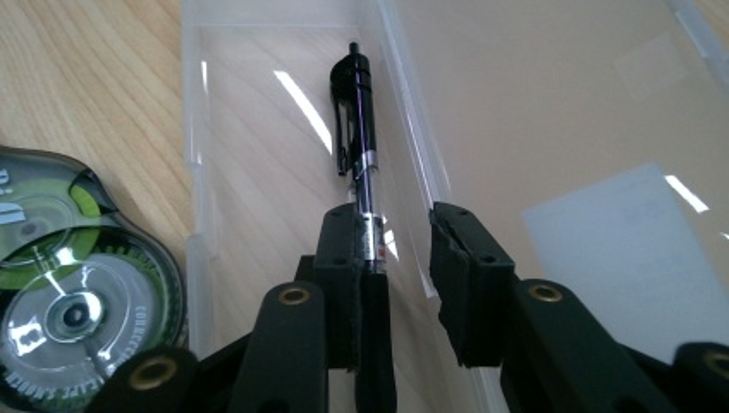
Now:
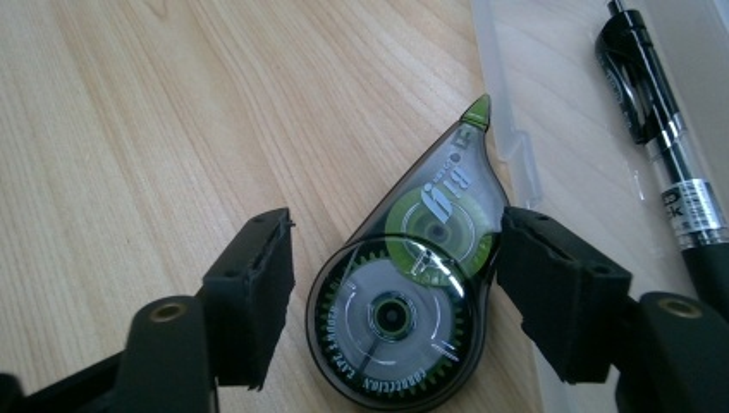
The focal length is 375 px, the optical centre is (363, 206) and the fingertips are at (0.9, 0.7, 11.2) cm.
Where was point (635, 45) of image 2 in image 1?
[354, 85]
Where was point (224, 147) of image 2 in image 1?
out of view
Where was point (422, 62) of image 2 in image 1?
[141, 59]
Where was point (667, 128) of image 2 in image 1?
[360, 162]
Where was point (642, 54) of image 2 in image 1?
[358, 95]
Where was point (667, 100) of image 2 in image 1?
[367, 140]
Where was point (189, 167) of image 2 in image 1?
out of view
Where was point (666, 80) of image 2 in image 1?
[372, 121]
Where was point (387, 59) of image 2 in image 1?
[102, 50]
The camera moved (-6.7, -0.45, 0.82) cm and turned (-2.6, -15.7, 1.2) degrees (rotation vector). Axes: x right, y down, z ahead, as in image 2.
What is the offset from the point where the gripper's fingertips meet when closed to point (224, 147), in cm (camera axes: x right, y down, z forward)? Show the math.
Same point in image 1: out of view, so can't triangulate
Estimated depth ~ 13.9 cm
Right of the camera = (x - centre x) * depth / focal length = (224 - 363) * 13.9 / 375 = -5.2 cm
Down from the camera = (y - centre y) * depth / focal length = (147 - 206) * 13.9 / 375 = -2.2 cm
From the fingertips = (right, down, depth) - fingertips = (-5.2, -2.2, 13.9) - (0.9, 0.7, 11.2) = (-6.1, -2.9, 2.7) cm
Would closing now pinch that exact spot? no
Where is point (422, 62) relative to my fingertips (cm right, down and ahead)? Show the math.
Same point in image 1: (141, 59)
Lens distortion: small
Corrected for the turn = (141, 59) rotated by (2.6, 15.7, -1.2) degrees = (258, 60)
Parallax in x = 258 - 422 = -164 px
Pixels from centre = 258 - 363 = -105 px
Depth = (focal length * move right - pixels from centre * move ahead) / parallax = (375 * (-6.7) - (-105) * 0.82) / (-164) = (-2512.5 - (-86.1)) / (-164) = -2426.4 / (-164) = 14.8 cm
Right of the camera = (x - centre x) * depth / focal length = (422 - 363) * 14.8 / 375 = 2.3 cm
Down from the camera = (y - centre y) * depth / focal length = (62 - 206) * 14.8 / 375 = -5.7 cm
From the fingertips = (right, down, depth) - fingertips = (2.3, -5.7, 14.8) - (0.9, 0.7, 11.2) = (1.4, -6.4, 3.6) cm
Would closing now pinch that exact spot? no
